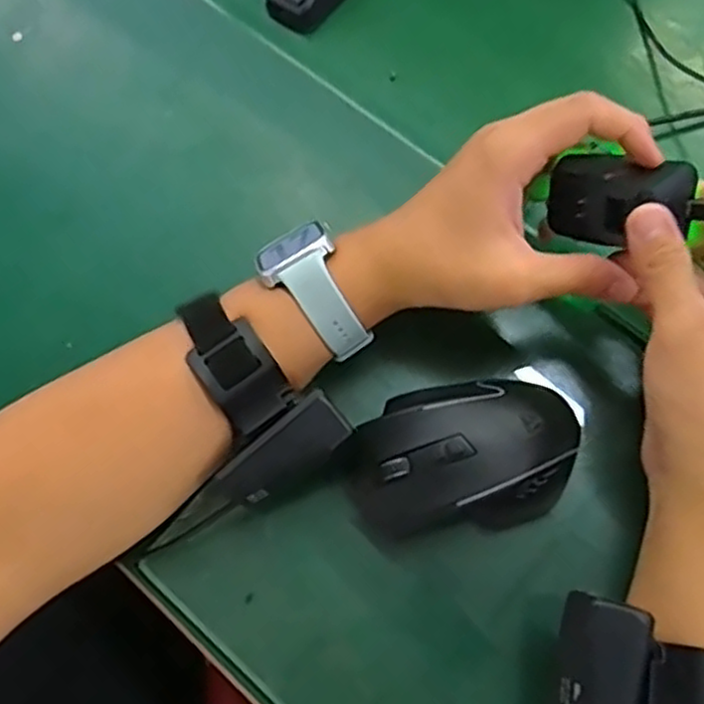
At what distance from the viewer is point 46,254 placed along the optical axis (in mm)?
474

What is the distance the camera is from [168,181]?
0.48 metres

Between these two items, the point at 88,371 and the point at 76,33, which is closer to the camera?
the point at 88,371

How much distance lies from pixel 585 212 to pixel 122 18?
13.59 inches

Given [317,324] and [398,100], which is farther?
[398,100]

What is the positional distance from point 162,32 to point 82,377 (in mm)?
261

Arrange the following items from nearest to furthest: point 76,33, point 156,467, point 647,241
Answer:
point 647,241, point 156,467, point 76,33

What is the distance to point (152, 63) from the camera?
0.50 m

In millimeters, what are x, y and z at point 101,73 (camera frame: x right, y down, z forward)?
(-166, -185, 500)

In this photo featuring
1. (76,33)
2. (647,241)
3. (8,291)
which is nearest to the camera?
(647,241)

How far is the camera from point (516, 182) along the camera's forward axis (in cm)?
33.9

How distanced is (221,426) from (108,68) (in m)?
0.28

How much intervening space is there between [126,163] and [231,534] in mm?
250

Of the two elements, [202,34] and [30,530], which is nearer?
[30,530]

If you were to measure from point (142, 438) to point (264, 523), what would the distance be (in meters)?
0.09

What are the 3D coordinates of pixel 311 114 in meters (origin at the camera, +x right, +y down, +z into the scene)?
(-0.025, -0.151, 0.476)

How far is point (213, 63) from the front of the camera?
491 mm

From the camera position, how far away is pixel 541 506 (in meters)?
0.37

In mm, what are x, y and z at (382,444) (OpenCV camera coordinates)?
(15, 47, 371)

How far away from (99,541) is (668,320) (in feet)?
0.94

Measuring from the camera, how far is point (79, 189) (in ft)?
1.59

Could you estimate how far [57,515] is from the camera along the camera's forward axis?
343 mm

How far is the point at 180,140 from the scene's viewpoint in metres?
0.49
